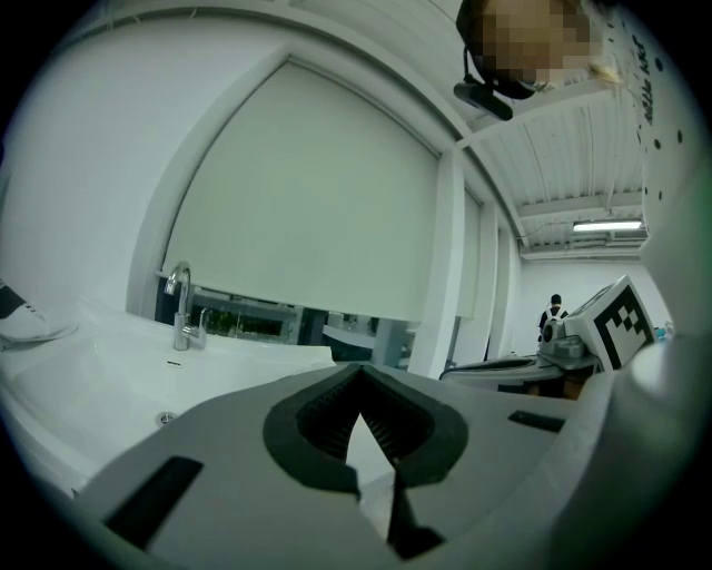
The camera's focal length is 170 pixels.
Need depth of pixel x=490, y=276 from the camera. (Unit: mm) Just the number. 1674
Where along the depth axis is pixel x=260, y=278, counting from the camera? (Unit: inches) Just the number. 26.0
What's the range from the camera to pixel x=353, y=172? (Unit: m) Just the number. 0.861
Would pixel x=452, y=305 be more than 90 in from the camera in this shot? No
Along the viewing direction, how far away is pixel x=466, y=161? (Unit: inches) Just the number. 52.4
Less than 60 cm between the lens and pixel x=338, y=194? No
